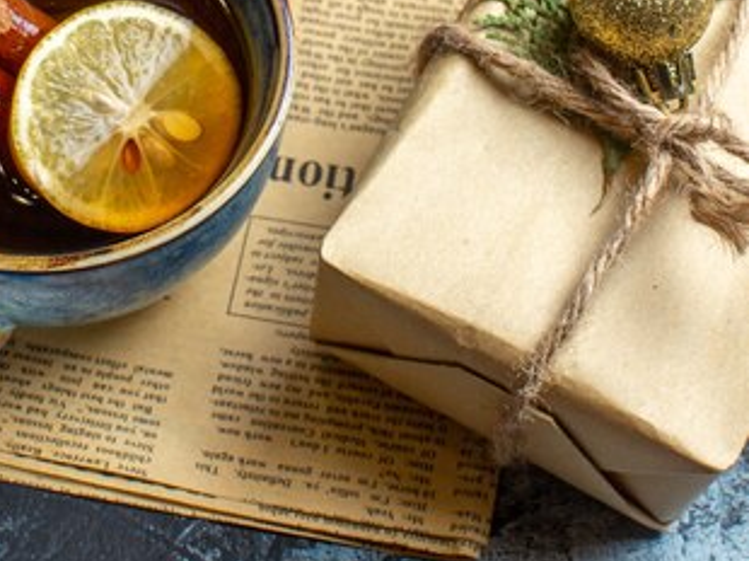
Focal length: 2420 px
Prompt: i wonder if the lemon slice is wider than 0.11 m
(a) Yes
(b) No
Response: (b) No

